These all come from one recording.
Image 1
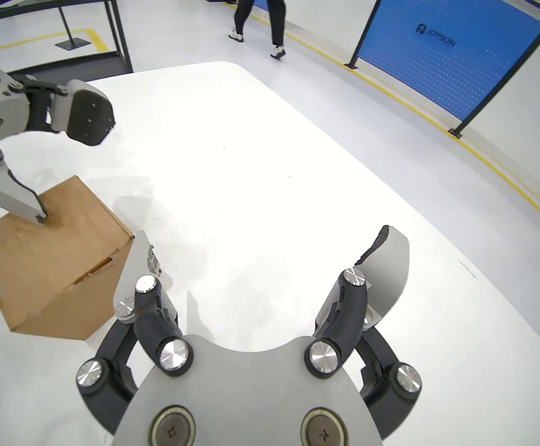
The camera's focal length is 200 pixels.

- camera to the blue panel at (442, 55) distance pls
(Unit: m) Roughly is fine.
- 1.6 metres
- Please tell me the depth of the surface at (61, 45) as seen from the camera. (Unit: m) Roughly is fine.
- 1.7 metres
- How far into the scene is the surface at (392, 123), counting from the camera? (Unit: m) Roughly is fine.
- 1.8 metres
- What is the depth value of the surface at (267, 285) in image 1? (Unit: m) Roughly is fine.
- 0.2 metres
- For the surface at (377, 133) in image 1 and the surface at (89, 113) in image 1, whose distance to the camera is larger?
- the surface at (377, 133) in image 1
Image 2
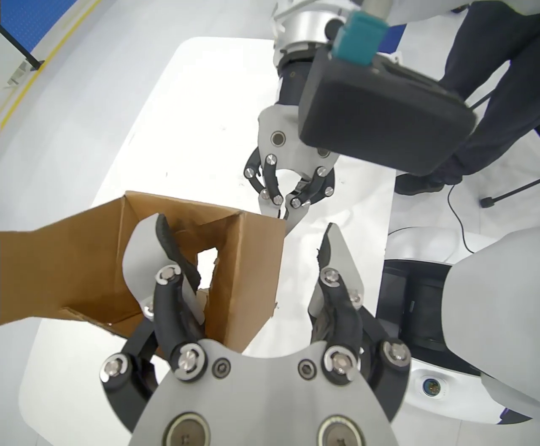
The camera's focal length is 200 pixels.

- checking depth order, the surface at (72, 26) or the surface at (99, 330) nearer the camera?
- the surface at (99, 330)
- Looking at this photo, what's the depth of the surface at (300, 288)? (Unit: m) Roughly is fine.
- 0.3 metres
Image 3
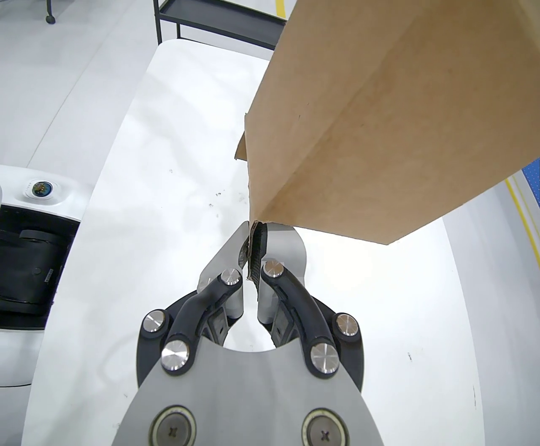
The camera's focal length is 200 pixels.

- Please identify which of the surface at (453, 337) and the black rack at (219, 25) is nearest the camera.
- the surface at (453, 337)
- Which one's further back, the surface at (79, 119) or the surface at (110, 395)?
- the surface at (79, 119)
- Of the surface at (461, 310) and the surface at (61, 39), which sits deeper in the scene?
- the surface at (61, 39)
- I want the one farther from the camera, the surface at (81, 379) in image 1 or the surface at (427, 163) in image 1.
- the surface at (427, 163) in image 1
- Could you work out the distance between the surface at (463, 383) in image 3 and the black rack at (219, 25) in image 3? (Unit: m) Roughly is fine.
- 1.5 metres
